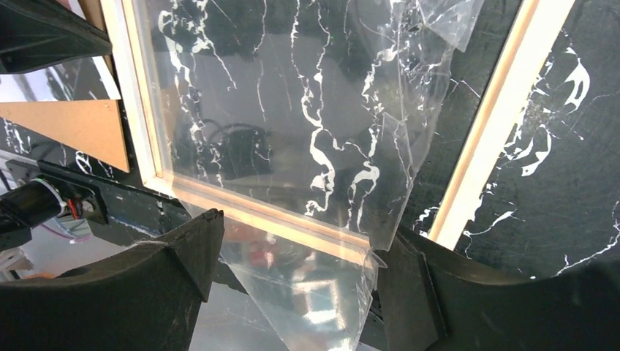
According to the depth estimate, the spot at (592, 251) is 23.8 cm from the camera.
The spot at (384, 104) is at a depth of 24.1 cm.
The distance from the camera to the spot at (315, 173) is 29.7 cm.
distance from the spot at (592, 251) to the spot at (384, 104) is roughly 19.4 cm
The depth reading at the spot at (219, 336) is 54.0 cm.
